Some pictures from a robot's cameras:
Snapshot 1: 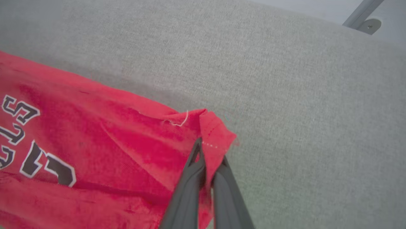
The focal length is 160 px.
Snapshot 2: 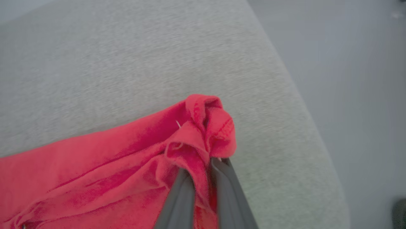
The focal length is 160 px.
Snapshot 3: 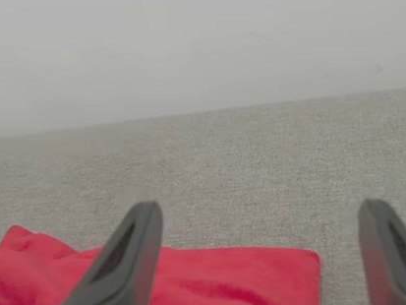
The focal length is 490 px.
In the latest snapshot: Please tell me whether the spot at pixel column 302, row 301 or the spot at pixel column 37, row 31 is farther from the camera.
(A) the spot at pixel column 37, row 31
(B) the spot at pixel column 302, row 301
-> A
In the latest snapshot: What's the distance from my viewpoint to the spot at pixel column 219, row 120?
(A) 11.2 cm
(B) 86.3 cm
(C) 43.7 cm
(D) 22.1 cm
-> C
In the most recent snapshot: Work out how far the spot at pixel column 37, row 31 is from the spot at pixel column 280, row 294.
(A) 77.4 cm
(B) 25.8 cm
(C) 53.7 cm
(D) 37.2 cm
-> C
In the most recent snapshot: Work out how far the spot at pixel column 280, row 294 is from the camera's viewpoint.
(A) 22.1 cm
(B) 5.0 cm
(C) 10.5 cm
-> A
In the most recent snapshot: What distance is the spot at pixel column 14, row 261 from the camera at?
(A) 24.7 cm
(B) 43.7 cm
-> A
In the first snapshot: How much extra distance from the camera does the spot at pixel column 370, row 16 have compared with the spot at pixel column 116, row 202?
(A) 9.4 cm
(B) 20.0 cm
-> B
